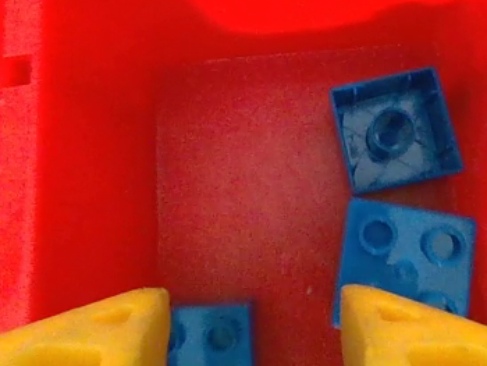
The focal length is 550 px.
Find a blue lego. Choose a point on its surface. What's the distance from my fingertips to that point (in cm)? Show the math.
Where the fingertips would meet: at (255, 312), depth ≈ 9.3 cm
Blue lego: at (397, 134), depth ≈ 16.0 cm
Forward = object depth − fingertip depth = 16.0 − 9.3 = 6.7 cm
Right of the fingertips ≈ 4.2 cm
Down from the fingertips ≈ -2.7 cm
Straight-line distance = √(forward² + right² + down²) = √(6.7² + 4.2² + (-2.7)²) = 8.4 cm
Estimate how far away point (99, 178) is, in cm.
14.0
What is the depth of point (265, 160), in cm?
18.1
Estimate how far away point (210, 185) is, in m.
0.182
